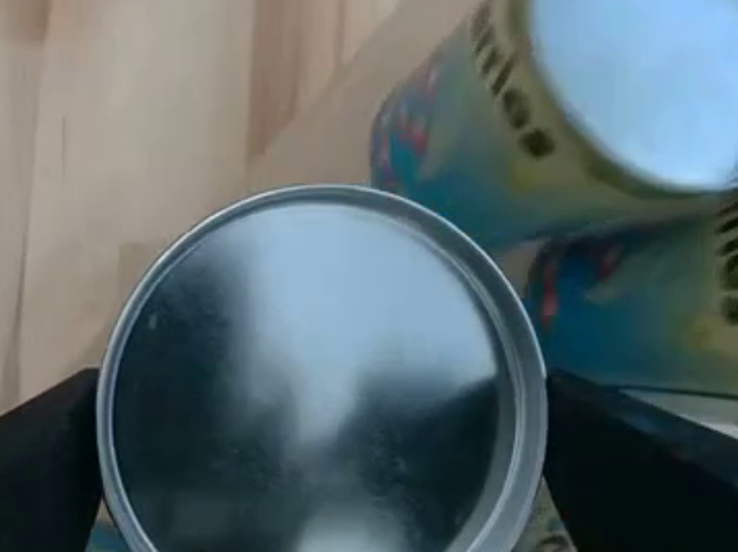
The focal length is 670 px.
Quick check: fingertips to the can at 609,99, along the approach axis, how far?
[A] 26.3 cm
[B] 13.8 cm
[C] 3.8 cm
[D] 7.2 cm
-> [C]
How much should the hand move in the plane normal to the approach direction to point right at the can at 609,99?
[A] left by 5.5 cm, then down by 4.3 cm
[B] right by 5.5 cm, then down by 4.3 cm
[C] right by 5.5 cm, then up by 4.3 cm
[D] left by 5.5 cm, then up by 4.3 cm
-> [C]
